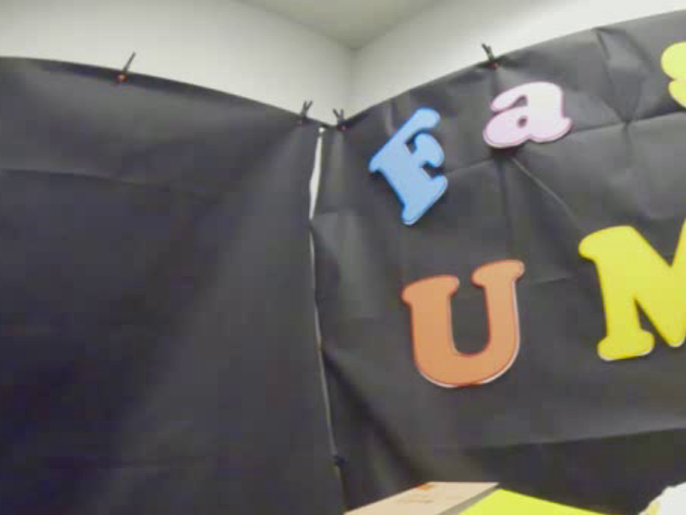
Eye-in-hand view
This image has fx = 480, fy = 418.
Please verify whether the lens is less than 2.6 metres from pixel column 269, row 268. Yes.
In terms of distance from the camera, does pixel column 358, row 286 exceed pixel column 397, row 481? Yes.
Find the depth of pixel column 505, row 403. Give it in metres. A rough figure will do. Pixel column 505, row 403 sits about 1.0 metres away.
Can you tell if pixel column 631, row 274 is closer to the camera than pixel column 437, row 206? Yes.
